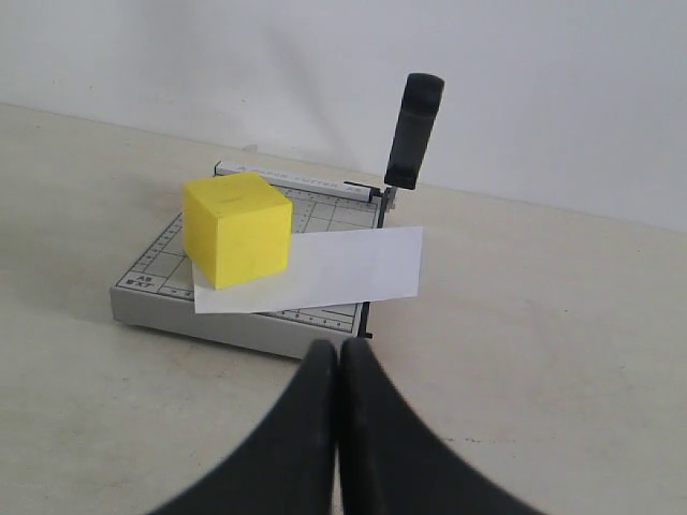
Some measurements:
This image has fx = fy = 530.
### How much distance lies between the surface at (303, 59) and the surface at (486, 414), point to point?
~45.1 centimeters.

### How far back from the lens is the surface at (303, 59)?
~63.3 centimeters.

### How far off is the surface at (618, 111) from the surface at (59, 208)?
~60.0 centimeters.

